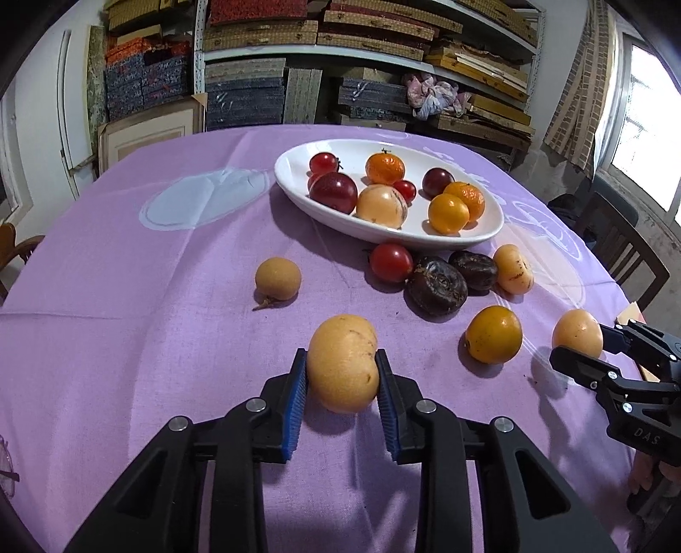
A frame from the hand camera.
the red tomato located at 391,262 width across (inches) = 1.2
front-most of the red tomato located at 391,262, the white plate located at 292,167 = red tomato
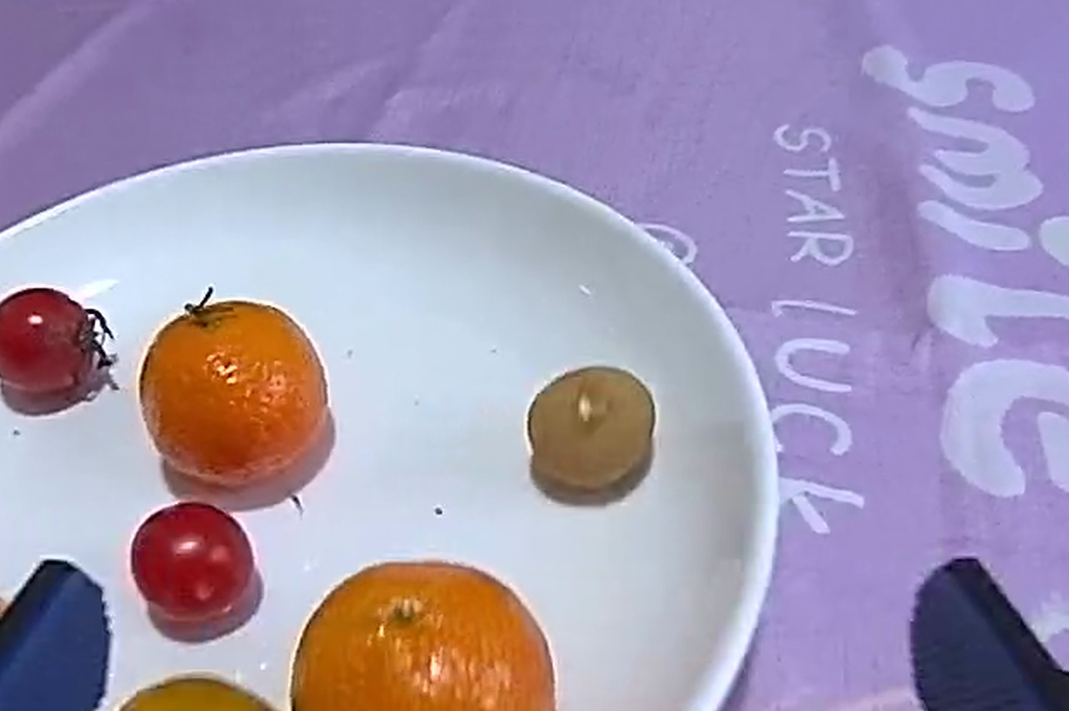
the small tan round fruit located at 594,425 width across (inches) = 1.1
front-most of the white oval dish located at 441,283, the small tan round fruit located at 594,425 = small tan round fruit
